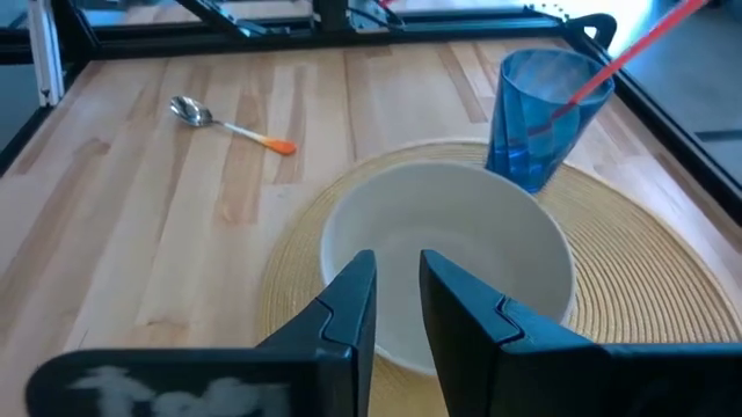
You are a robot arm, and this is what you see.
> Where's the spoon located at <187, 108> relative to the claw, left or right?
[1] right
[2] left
2
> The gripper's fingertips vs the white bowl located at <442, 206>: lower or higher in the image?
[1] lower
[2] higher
1
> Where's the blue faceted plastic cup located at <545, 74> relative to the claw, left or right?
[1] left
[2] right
2
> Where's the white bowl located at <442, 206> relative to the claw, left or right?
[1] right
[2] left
1
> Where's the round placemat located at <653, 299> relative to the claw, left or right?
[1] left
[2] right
2
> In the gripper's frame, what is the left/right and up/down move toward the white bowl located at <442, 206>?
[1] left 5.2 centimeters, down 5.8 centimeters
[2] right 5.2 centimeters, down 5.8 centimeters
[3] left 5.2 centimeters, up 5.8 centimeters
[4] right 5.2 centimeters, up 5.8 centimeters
2
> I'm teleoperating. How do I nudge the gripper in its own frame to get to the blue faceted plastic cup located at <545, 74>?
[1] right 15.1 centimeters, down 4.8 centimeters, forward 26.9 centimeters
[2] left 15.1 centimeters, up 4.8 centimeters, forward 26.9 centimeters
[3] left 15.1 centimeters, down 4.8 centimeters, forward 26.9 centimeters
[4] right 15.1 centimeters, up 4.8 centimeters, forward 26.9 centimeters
4
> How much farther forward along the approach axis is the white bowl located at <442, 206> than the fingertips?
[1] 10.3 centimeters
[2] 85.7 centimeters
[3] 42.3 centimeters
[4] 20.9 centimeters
4
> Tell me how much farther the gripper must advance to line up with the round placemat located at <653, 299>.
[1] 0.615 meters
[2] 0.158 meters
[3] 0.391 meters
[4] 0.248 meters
2
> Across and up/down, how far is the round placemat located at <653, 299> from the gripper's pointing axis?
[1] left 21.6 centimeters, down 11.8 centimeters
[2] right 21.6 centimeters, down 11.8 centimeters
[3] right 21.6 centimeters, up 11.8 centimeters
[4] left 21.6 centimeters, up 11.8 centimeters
2
